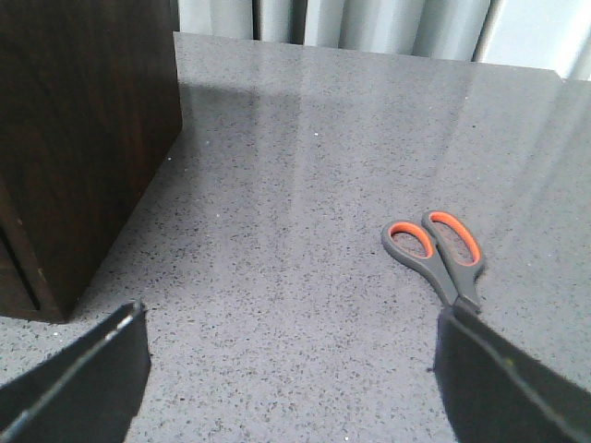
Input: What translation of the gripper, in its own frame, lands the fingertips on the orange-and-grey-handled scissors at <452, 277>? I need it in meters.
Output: The hand-frame displacement from the fingertips to the orange-and-grey-handled scissors at <452, 277> is 0.120 m to the right, 0.098 m down and 0.208 m forward.
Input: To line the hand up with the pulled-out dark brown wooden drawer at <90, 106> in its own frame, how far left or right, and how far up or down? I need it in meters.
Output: Move 0.130 m to the left and 0.032 m up.
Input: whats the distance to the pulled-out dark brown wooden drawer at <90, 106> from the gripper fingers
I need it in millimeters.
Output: 238 mm, roughly.
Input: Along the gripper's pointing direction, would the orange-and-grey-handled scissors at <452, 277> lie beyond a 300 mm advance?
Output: No
